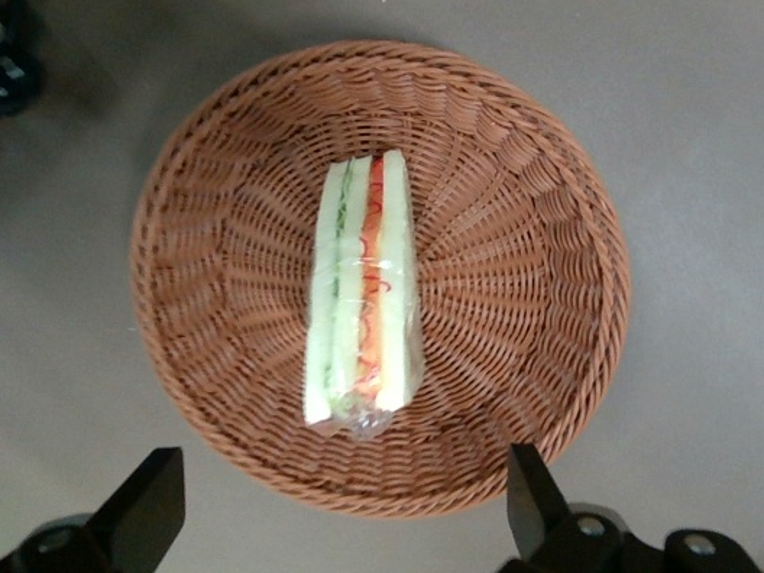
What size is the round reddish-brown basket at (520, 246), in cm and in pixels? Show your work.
Physical size: about 28.9 cm
Opposite edges: (132, 279), (628, 279)
Size in the image = 628 - 132 = 496 px
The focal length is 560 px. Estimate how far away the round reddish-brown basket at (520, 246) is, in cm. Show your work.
Depth = focal length * physical size / size in the image = 560 * 28.9 / 496 = 32.6 cm
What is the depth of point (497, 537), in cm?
41.9
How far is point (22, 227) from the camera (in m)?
0.39
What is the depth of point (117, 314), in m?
0.40
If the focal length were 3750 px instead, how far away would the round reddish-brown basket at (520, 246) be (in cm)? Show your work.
Depth = focal length * physical size / size in the image = 3750 * 28.9 / 496 = 218.5 cm
